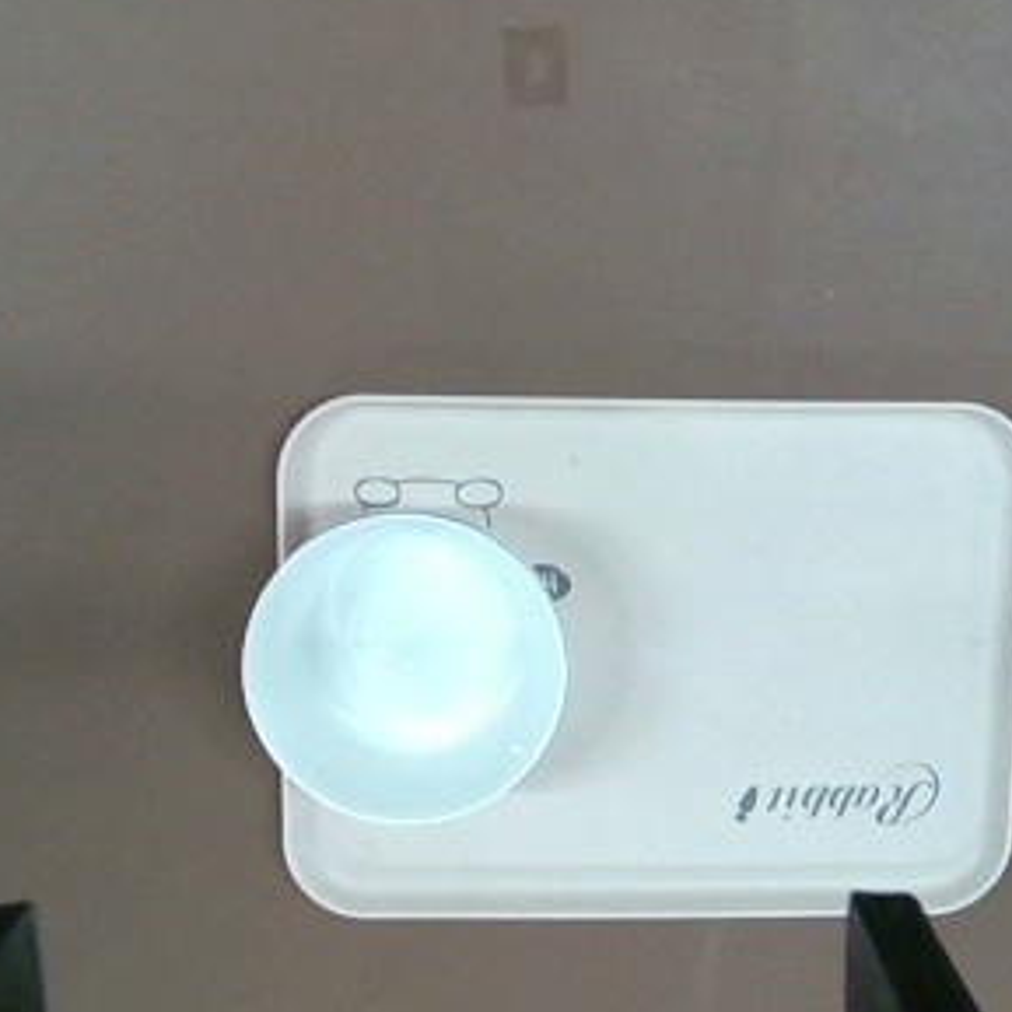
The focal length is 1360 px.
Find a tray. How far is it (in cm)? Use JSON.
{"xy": [786, 579], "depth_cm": 55.8}
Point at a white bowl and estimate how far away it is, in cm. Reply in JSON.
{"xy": [404, 642], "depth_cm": 54.1}
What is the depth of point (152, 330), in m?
0.536
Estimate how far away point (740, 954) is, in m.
0.581
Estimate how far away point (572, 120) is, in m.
0.530
